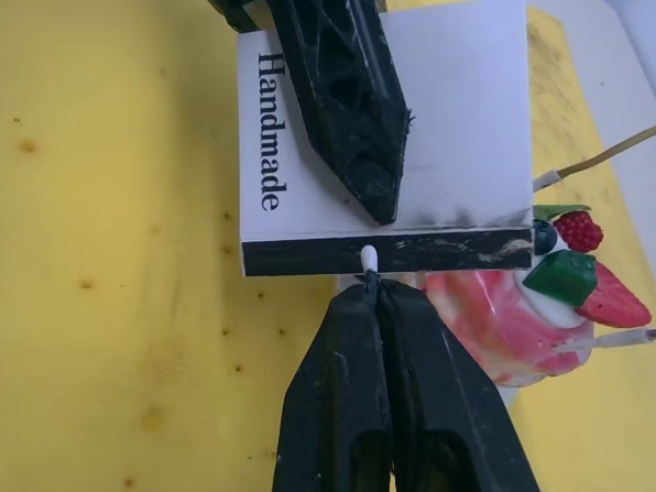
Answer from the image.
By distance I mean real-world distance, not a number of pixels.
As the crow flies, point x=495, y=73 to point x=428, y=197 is 37 mm.
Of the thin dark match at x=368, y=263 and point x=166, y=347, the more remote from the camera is point x=166, y=347.
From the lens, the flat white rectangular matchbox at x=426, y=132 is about 114 mm away.
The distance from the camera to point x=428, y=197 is 114 mm.
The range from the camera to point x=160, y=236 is 171 mm.
